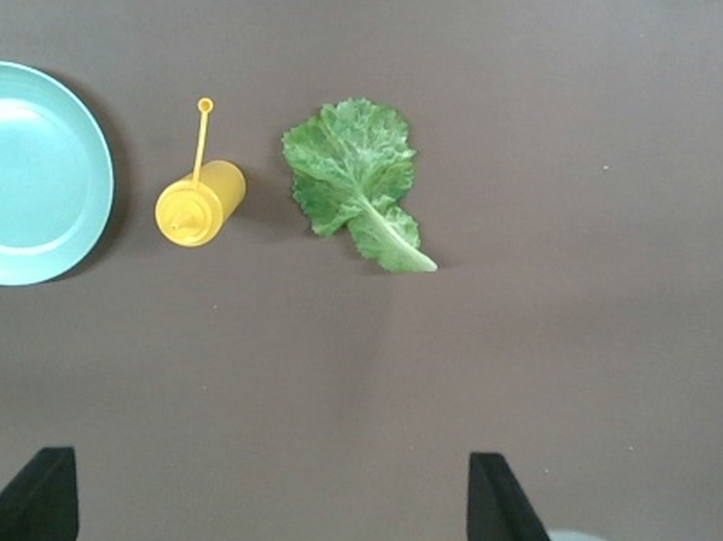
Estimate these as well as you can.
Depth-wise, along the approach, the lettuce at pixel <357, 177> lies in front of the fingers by 43.5 centimetres.
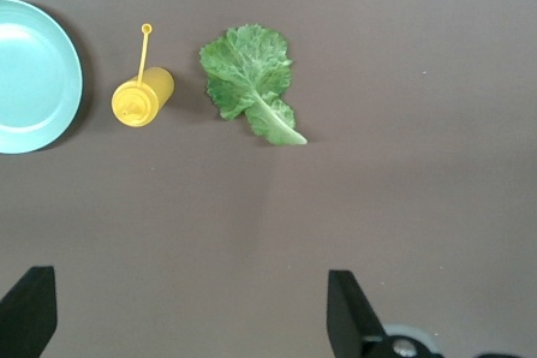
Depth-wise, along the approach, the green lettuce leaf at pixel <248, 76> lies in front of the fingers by 43.4 centimetres.
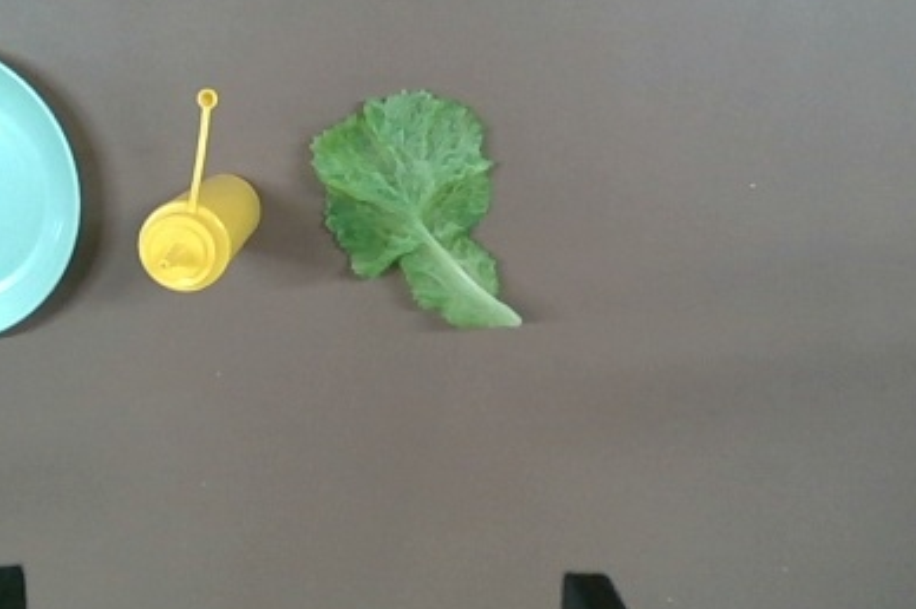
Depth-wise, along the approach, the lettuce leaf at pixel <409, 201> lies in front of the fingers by 43.4 centimetres.
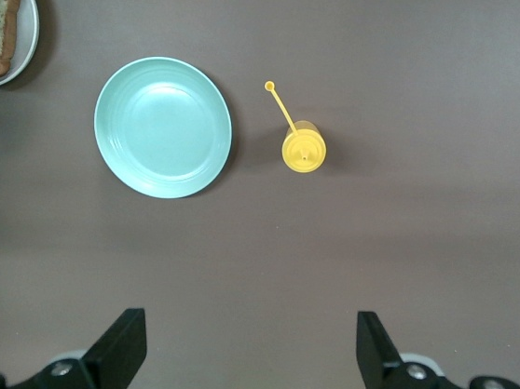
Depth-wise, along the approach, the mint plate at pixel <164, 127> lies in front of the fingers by 38.2 centimetres.
